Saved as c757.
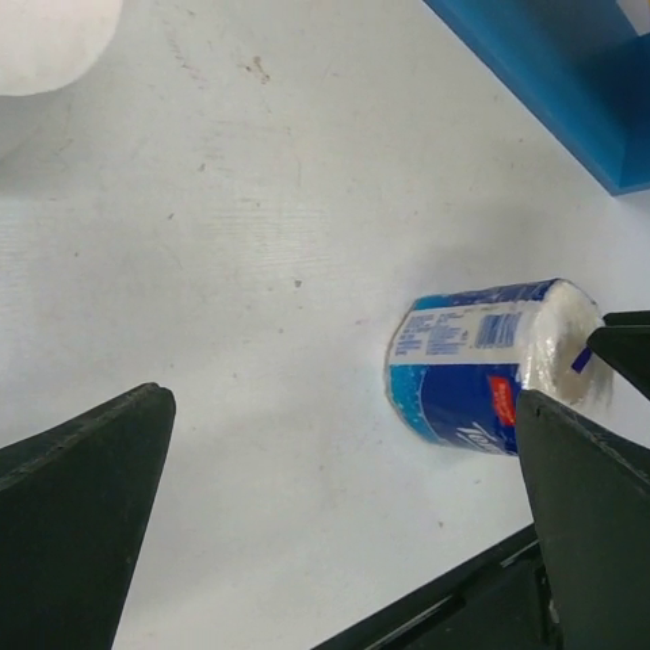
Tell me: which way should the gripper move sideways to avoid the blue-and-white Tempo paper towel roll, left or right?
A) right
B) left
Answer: B)
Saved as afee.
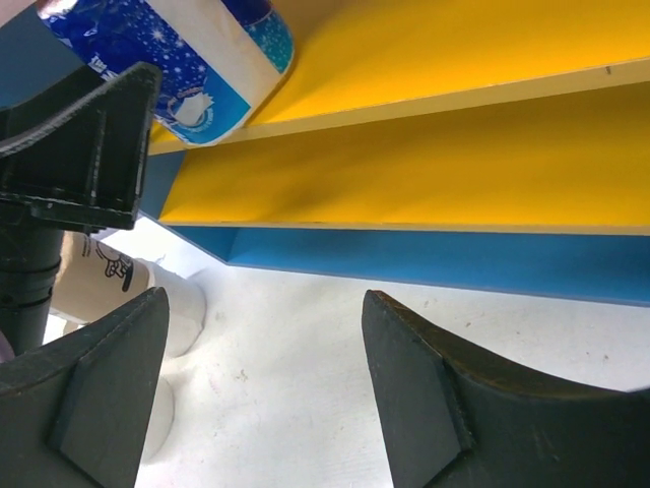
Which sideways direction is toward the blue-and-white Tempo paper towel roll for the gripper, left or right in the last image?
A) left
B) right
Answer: A)
